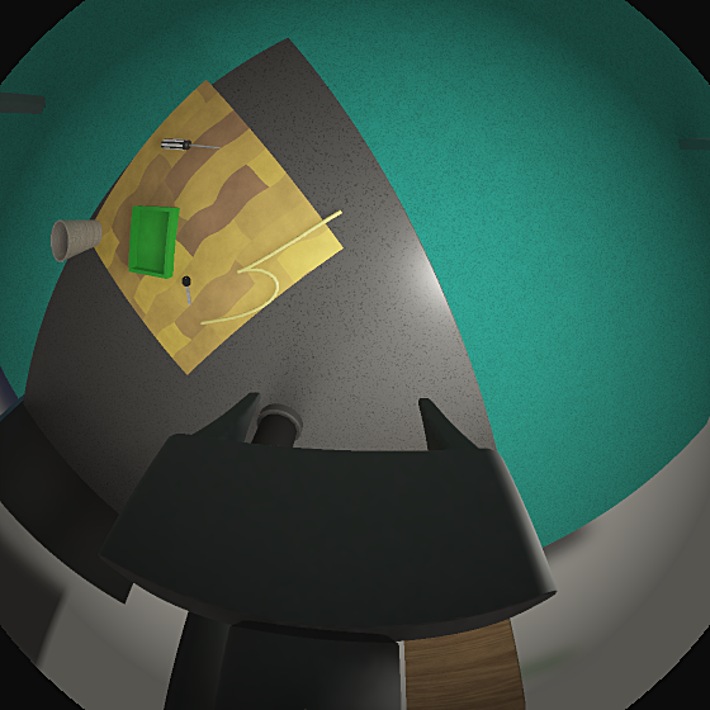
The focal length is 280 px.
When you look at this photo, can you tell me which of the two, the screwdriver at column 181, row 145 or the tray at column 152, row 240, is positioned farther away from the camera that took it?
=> the tray
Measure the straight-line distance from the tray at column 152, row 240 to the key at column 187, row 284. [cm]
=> ~10.9cm
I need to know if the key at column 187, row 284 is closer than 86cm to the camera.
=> yep
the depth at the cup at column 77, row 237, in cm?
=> ~28.1cm
